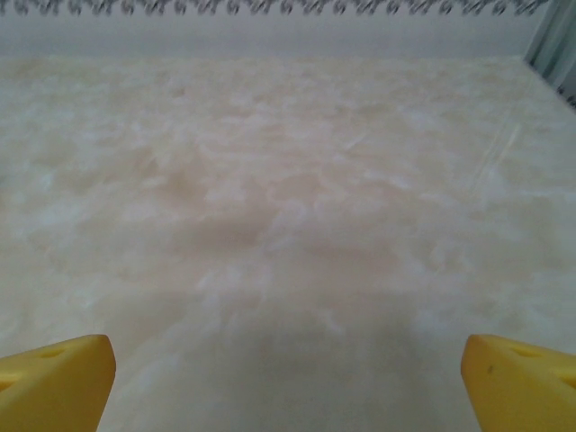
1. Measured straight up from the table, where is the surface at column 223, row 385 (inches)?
0.0
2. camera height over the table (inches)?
6.6
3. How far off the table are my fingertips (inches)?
3.0
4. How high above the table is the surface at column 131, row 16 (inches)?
1.2
